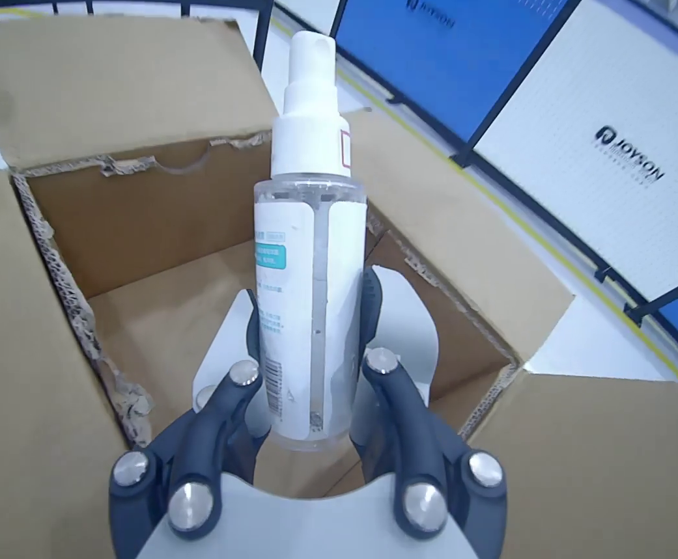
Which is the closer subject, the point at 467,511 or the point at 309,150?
the point at 467,511

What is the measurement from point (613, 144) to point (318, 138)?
2.326 m

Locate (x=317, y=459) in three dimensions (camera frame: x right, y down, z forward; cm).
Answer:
(-2.1, 17.0, 29.4)

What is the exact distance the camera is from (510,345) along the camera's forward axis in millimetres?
247

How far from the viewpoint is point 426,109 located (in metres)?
2.277

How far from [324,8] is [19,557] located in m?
3.225

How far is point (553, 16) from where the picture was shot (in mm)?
1604

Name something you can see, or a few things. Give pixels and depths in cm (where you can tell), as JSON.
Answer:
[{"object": "clear spray bottle", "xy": [299, 246]}, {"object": "open cardboard box", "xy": [129, 209], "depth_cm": 26.4}]

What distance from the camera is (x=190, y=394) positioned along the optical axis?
0.297 metres

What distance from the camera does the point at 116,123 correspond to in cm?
23.6

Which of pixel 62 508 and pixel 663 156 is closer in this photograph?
pixel 62 508

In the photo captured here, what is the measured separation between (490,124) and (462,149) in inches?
9.30

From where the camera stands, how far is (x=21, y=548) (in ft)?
0.308

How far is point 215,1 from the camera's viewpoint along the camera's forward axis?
21.65 inches

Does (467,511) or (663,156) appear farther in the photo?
(663,156)

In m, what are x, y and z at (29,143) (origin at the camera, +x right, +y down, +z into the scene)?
(-0.216, -0.094, 0.199)

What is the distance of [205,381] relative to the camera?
86mm

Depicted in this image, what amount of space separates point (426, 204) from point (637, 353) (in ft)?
6.898
